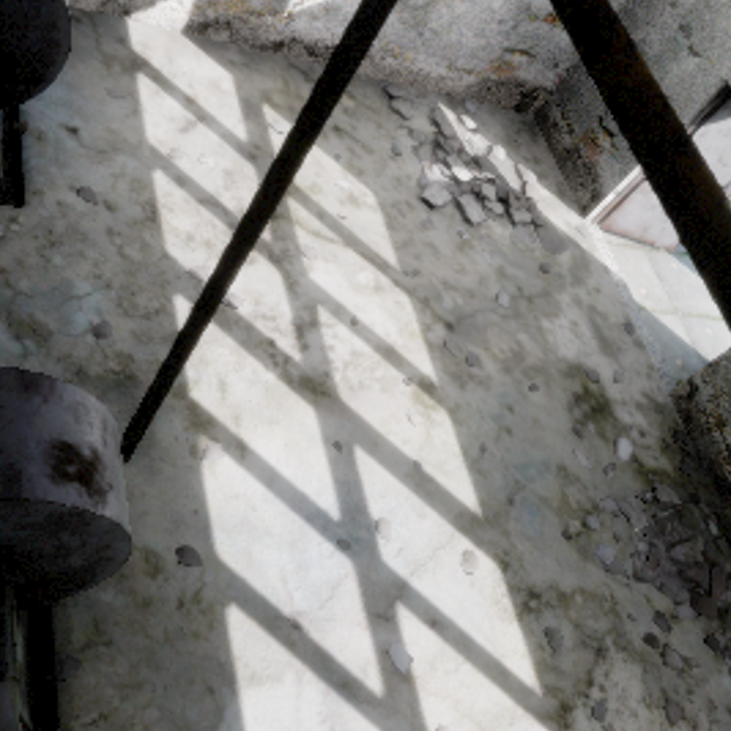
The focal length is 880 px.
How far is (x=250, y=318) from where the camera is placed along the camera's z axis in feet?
24.1

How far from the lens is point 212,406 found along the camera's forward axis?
6677mm

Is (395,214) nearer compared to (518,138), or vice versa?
(395,214)

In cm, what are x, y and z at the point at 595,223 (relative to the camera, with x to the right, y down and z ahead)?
(273, -172, 1080)

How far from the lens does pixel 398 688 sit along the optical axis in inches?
242

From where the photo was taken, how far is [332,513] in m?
6.68

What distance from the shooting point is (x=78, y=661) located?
5.17 metres

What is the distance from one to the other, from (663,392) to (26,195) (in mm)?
6668

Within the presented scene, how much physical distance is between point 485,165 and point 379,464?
14.6ft

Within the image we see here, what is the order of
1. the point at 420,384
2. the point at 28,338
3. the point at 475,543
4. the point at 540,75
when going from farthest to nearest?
the point at 540,75, the point at 420,384, the point at 475,543, the point at 28,338

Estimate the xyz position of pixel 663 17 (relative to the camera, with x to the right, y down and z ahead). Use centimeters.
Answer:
(323, -382, 989)

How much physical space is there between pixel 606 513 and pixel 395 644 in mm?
2753

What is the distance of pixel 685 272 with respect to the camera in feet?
37.3

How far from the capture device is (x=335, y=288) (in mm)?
8045

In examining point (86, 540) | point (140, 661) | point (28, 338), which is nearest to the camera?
point (86, 540)

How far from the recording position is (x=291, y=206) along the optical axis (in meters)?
8.38

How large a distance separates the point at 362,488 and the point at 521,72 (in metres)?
6.33

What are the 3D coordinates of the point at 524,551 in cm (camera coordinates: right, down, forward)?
(129, 154, 739)

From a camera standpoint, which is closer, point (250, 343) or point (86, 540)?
point (86, 540)

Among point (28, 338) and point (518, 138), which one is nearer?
point (28, 338)

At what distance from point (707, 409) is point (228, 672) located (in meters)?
5.80

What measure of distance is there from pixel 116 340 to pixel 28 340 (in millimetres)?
657

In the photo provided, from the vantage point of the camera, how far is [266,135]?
8.80 metres
